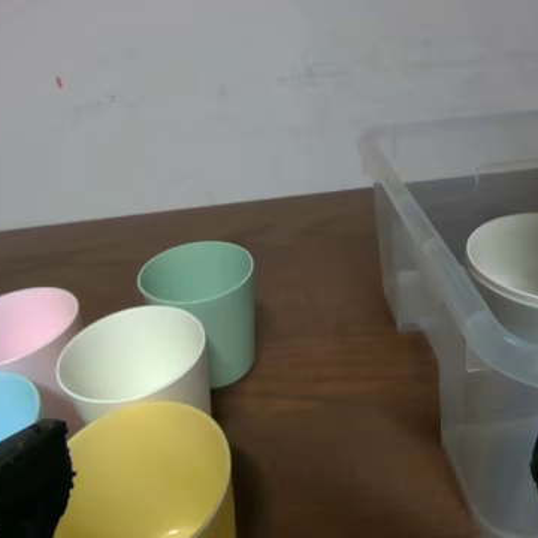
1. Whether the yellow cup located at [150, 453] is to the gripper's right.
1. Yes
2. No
2
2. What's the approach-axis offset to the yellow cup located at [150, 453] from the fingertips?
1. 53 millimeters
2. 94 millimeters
2
